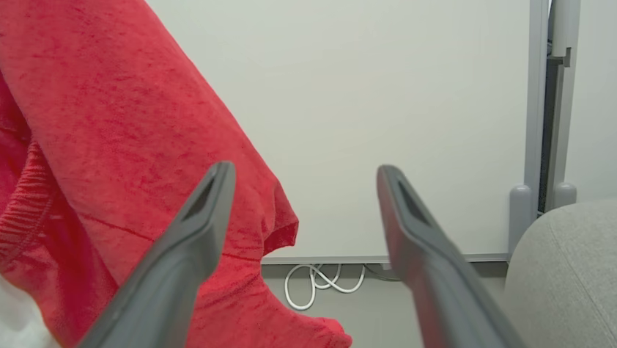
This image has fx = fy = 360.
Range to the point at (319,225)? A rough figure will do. About 0.85 m.
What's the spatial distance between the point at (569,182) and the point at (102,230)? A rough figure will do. About 0.81 m.
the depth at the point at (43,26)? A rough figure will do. About 0.14 m.
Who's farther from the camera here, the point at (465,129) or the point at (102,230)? The point at (465,129).
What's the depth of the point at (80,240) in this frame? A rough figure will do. About 0.17 m.
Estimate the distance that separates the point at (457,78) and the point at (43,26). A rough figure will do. About 0.66 m.
